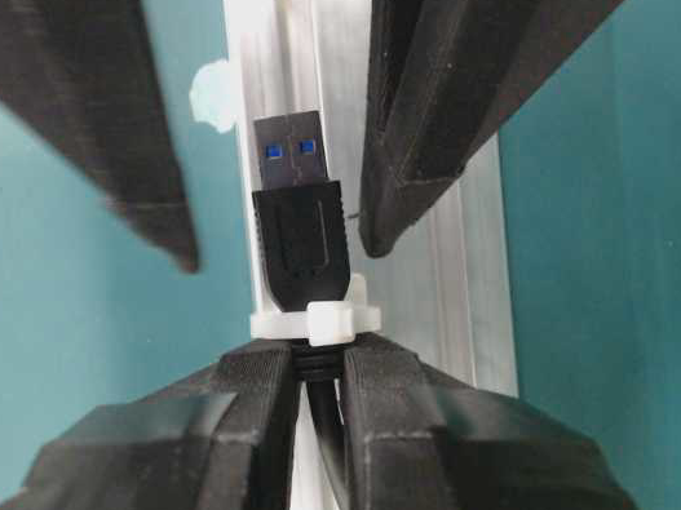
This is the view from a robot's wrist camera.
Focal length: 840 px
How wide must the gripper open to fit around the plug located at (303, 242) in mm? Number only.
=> 15
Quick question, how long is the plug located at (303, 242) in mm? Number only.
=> 34
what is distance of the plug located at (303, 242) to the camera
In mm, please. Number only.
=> 149
